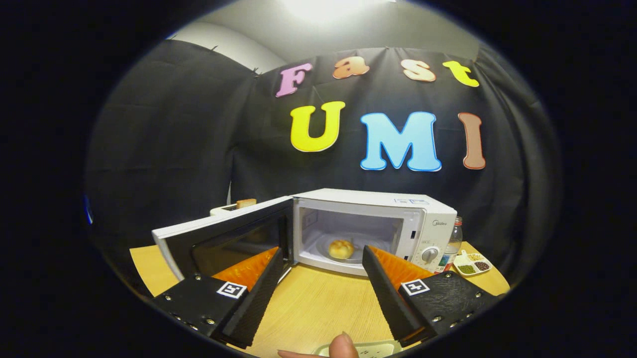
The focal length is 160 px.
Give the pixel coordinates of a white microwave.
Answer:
(398, 219)

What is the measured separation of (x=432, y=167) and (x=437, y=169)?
0.088 ft

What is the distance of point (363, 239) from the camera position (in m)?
0.50

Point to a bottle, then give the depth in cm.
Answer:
[454, 240], 25.4 cm

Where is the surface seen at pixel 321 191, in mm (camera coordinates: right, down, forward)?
(-4, 23, 523)

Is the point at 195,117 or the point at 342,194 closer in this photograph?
the point at 342,194

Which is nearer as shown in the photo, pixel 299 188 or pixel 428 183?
pixel 428 183

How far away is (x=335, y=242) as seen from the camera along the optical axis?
1.377ft

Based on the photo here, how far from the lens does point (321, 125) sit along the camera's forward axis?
2.461 feet

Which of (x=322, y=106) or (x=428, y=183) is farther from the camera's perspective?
(x=322, y=106)

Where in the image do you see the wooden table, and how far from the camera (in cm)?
[318,298], 27.3 cm

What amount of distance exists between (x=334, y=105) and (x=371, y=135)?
27.4 cm

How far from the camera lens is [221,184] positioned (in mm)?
894

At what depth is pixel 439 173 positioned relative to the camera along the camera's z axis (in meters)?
0.54

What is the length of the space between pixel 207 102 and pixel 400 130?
3.675 feet

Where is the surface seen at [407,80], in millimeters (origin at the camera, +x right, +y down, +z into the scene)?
(429, -611, 569)

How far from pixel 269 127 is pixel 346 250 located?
84.4cm

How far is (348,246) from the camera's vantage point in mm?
403

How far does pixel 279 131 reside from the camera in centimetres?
84.0

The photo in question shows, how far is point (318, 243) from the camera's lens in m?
0.47

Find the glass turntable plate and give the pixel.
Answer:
(326, 246)
